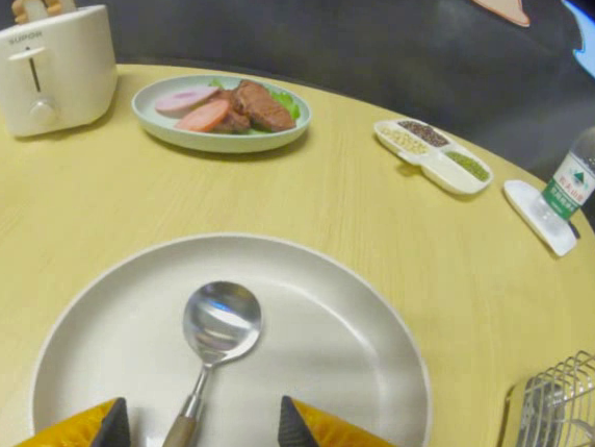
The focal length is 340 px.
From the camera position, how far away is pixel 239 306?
20.1 centimetres

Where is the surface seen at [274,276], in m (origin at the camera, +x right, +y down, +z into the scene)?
(-0.015, 0.041, 0.229)

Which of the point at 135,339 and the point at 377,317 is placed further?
the point at 377,317

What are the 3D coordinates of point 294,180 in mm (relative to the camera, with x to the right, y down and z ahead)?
(-1, -49, 341)

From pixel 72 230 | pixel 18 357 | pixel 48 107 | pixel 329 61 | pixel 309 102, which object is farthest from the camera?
pixel 329 61

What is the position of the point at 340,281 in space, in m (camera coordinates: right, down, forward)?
(0.030, 0.043, 0.225)

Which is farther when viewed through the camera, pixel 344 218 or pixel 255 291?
pixel 344 218

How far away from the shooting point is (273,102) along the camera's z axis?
41.2 centimetres

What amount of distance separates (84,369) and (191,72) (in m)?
0.602

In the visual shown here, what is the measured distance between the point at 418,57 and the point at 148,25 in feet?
1.799

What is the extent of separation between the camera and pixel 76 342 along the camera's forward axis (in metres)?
0.148

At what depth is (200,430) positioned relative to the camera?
14.5 cm

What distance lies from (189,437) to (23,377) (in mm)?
122

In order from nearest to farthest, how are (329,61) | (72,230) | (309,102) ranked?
(72,230)
(309,102)
(329,61)

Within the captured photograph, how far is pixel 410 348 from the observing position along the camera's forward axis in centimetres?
19.0

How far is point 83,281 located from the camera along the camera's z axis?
0.205 metres

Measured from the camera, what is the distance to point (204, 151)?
349 millimetres

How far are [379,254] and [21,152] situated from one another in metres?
0.410

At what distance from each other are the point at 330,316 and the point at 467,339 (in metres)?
0.133

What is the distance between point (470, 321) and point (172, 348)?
0.800ft

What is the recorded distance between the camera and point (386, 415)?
0.558 feet

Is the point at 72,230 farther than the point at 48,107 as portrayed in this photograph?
No

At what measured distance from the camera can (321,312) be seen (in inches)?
8.62
